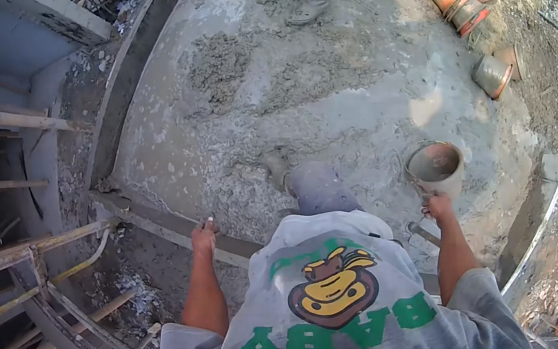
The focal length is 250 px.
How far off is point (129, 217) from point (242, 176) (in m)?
0.599

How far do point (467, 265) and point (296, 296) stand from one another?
12.96 inches

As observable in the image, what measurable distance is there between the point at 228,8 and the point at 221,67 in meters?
0.360

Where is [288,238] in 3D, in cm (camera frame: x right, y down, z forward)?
(1.8, 12.8, 48.5)

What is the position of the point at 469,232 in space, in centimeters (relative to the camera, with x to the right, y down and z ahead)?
(107.1, 34.3, 107.8)

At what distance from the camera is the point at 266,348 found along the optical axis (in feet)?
0.634

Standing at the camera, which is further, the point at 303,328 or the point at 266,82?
the point at 266,82

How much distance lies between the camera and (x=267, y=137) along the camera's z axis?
1157mm

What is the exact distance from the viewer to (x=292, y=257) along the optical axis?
1.276ft

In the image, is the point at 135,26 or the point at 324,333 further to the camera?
the point at 135,26

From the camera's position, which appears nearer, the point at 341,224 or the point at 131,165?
the point at 341,224

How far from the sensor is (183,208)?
3.835ft

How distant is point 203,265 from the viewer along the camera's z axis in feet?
1.562

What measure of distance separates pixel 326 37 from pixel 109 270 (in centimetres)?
205.2

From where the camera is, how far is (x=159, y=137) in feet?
3.792

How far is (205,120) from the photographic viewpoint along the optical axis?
112.6 centimetres

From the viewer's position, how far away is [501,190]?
1021 mm

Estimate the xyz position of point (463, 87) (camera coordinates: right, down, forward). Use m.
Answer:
(1.014, -0.485, 1.033)

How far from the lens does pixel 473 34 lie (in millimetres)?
944

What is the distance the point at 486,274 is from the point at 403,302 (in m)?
0.182

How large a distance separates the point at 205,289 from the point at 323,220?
0.903 feet

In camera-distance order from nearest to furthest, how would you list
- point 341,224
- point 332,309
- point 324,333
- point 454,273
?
point 324,333, point 332,309, point 454,273, point 341,224

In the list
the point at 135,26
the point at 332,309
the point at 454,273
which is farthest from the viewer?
the point at 135,26
